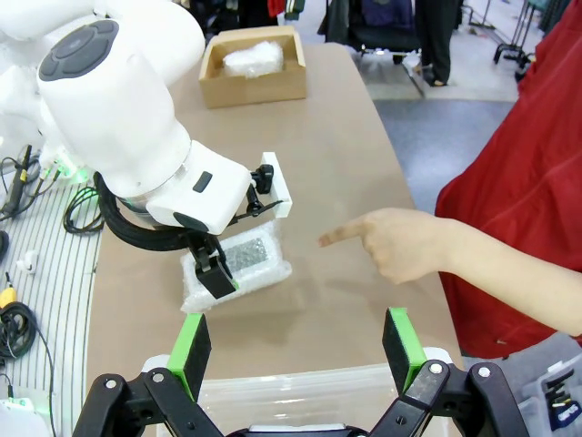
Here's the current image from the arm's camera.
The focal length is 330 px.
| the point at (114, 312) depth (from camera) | 493 mm. |
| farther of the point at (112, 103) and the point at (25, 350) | The point at (25, 350). |
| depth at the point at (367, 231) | 374 mm. |
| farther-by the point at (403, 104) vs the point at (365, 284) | 1592 mm. |
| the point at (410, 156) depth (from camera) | 1838 mm. |
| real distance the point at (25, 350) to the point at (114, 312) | 376 mm. |
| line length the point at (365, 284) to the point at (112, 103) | 430 mm. |
